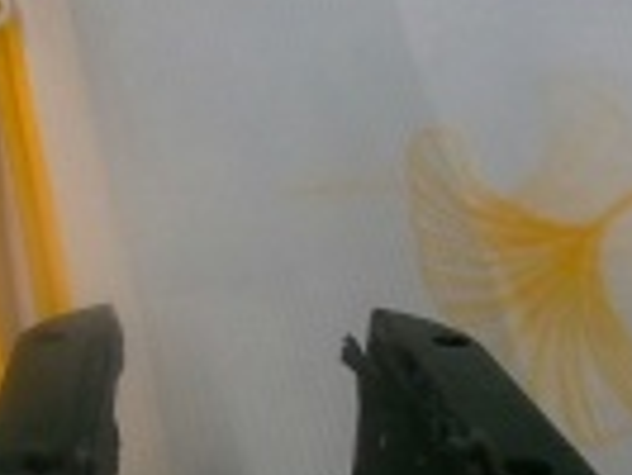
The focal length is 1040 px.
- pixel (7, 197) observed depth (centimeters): 15.6
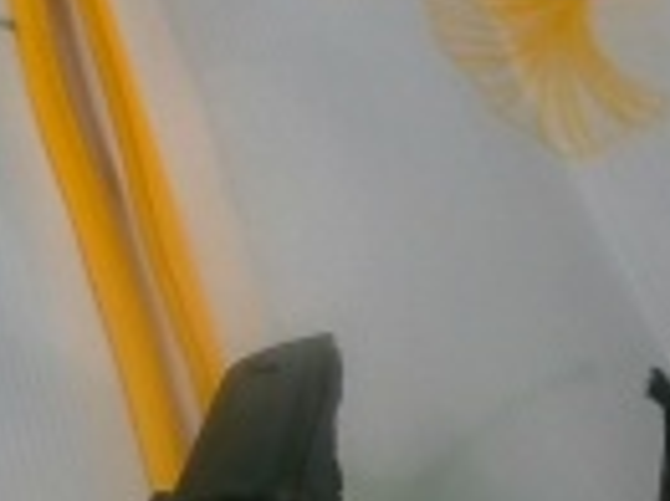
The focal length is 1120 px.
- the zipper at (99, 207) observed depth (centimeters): 18.5
